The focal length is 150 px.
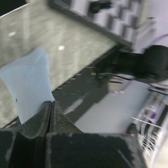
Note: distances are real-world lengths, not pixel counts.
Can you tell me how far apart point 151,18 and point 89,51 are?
1.234 feet

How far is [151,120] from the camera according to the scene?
694 mm

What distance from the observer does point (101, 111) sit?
478mm

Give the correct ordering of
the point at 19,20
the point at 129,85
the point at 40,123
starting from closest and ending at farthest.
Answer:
the point at 40,123 < the point at 19,20 < the point at 129,85

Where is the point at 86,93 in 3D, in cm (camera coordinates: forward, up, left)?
(40.0, -2.5, -0.5)

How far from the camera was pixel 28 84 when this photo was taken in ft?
0.58

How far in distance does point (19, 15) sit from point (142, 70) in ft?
0.97

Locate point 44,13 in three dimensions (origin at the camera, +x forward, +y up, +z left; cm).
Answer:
(26.0, 12.5, 7.0)

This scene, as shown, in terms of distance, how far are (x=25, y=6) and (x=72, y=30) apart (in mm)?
113

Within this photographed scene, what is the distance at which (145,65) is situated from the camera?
37.6cm

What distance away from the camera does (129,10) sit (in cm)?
42.8

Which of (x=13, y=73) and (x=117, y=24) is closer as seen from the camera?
(x=13, y=73)

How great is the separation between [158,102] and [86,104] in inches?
18.04

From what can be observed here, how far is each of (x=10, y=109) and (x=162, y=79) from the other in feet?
1.09

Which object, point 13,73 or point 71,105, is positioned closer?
point 13,73

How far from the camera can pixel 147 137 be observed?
71.4cm

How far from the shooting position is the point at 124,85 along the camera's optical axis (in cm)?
55.7

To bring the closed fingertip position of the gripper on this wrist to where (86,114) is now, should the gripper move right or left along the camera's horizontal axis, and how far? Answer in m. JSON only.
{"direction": "right", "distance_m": 0.037}

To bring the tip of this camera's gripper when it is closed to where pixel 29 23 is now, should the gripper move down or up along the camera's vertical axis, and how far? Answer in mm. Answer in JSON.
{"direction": "up", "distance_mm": 121}

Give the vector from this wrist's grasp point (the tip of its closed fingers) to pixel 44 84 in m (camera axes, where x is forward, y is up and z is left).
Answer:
(0.032, 0.018, 0.016)

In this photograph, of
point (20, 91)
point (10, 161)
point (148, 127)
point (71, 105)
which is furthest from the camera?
point (148, 127)

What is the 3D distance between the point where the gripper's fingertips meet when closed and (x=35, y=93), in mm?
35

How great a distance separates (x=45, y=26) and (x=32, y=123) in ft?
0.74

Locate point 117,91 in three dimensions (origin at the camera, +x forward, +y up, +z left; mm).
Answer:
(517, -26, -105)

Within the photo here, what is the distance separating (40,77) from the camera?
182 millimetres

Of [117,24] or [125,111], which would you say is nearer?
[117,24]

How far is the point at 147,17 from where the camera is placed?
0.59 m
